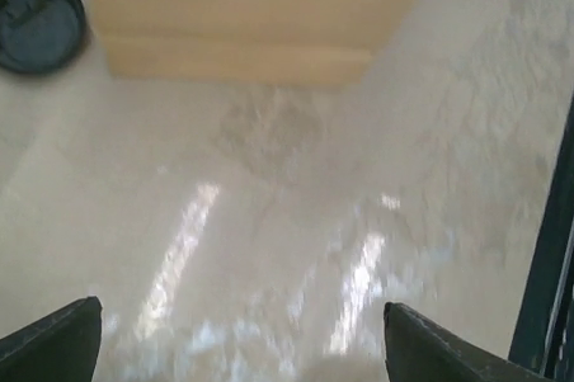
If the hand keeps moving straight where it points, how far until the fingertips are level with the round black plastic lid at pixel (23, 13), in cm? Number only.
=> 32.3
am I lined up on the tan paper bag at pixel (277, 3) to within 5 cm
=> Yes.
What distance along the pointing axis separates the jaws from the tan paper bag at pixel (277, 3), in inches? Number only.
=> 9.5
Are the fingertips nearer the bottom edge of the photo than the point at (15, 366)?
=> No.
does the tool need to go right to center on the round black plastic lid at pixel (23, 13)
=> No.
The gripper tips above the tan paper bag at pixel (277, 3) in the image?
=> No.
